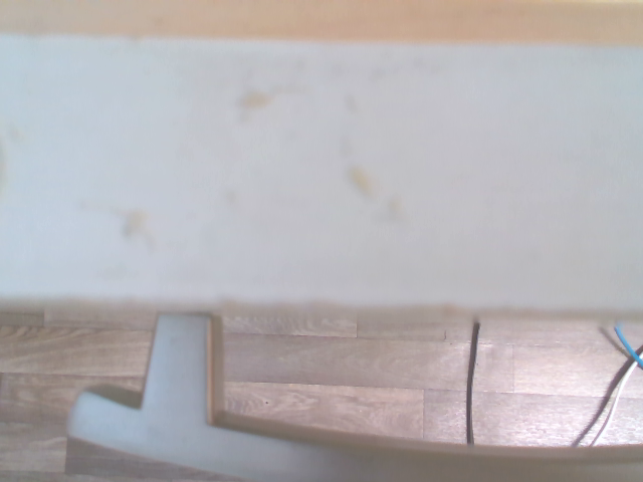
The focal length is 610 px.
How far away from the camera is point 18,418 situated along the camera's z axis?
860mm

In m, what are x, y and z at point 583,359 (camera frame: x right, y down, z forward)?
(0.363, 0.174, 0.858)

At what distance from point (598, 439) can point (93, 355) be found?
0.71m

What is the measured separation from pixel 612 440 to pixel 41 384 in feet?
2.61

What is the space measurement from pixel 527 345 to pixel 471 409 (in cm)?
11.9

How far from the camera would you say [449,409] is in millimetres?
854

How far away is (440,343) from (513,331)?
10.4cm

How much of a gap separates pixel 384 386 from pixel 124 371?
36.7 centimetres

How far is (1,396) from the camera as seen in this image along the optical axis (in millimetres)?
863

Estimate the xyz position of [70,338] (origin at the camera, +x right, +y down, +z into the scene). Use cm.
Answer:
(-35.7, 14.6, 87.1)

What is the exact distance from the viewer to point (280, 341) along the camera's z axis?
867mm

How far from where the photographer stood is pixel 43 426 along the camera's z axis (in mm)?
858

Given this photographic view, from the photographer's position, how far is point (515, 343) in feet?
2.83

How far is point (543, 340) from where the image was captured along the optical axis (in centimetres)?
86.1

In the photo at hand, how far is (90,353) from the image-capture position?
868 millimetres

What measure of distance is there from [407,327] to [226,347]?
0.26m

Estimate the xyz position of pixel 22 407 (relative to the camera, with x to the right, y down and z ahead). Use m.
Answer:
(-0.420, 0.240, 0.861)

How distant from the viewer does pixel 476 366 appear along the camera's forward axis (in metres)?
0.86
